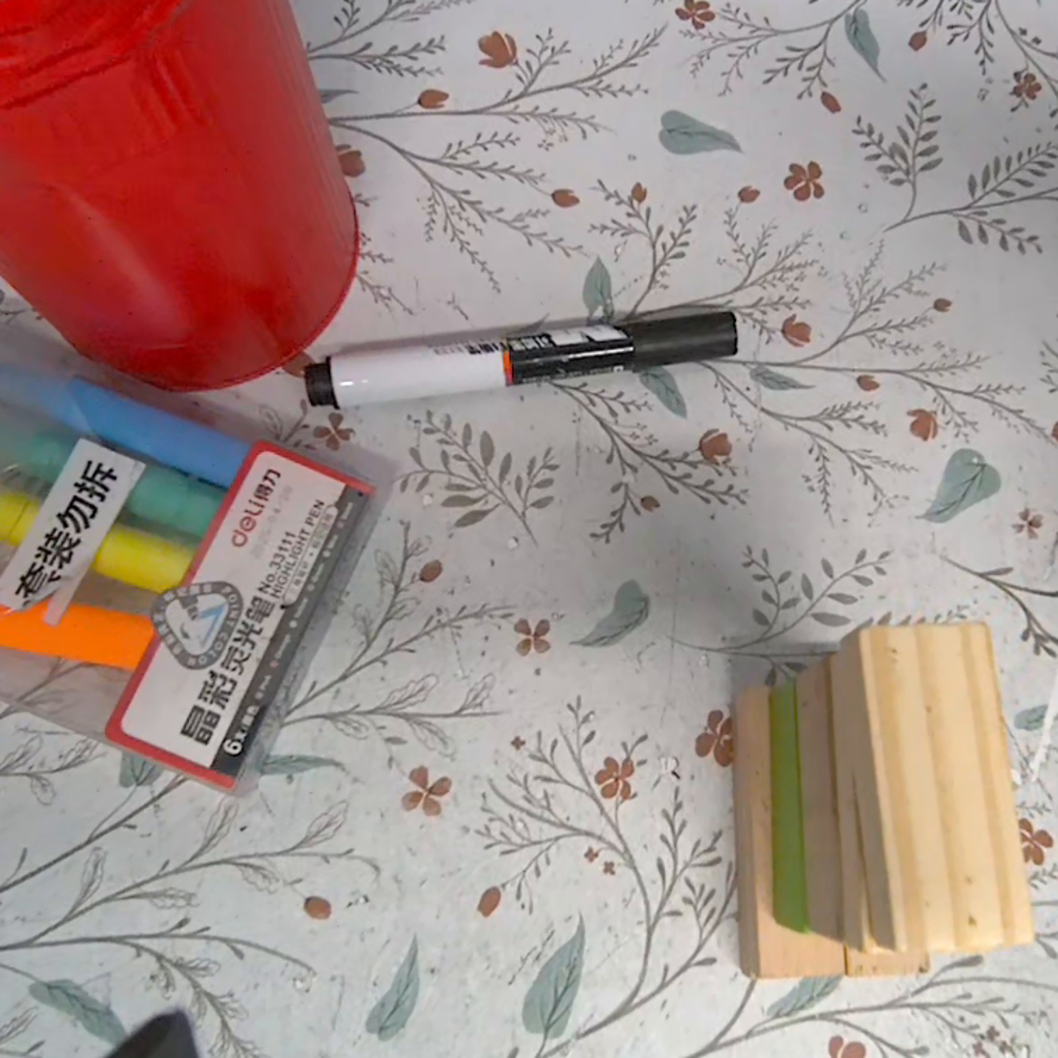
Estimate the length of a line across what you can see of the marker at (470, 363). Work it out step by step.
Actual span ~ 14.5 cm
Opposite edges: (306, 385), (737, 328)
Apparent span = sqrt((737 - 306)**2 + (385 - 328)**2) = 435 px
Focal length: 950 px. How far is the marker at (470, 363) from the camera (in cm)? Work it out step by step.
Depth = focal length * actual span / apparent span = 950 * 14.5 / 435 = 31.7 cm
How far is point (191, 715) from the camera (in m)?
0.27
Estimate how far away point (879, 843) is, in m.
0.19
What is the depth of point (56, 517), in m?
0.28
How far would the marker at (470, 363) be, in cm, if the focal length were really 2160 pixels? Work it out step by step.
Depth = focal length * actual span / apparent span = 2160 * 14.5 / 435 = 72.0 cm
